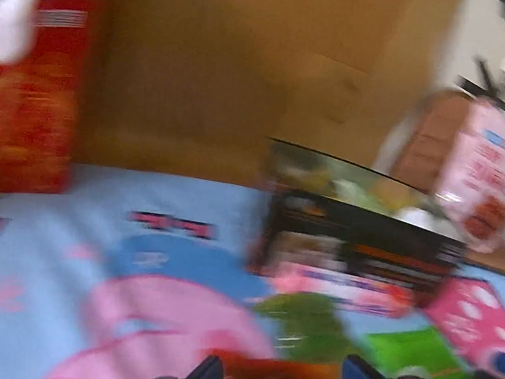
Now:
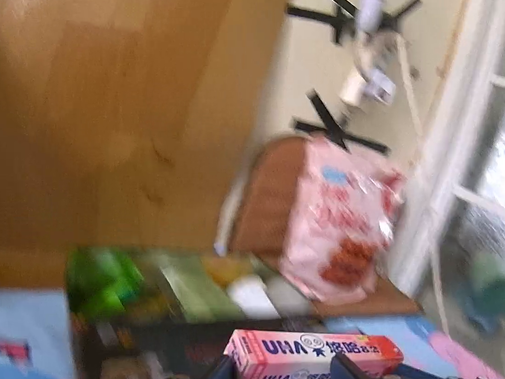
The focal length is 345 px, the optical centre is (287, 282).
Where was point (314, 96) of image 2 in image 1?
[479, 62]
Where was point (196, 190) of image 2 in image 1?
[369, 120]
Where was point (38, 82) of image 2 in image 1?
out of view
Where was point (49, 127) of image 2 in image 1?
[245, 33]
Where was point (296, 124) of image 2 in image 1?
[464, 82]
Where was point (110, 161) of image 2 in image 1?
[300, 76]
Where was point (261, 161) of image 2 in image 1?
[429, 107]
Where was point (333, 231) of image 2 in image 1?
[482, 186]
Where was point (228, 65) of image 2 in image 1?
[417, 17]
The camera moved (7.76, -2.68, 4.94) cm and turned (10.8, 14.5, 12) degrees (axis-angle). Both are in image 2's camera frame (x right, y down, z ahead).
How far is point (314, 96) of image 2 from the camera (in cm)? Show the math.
In image 1: (479, 62)
Lens distortion: too large to triangulate
Estimated depth ≈ 45.7 cm
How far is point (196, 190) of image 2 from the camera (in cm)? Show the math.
In image 1: (369, 120)
Lens distortion: too large to triangulate
Estimated depth ≈ 42.8 cm
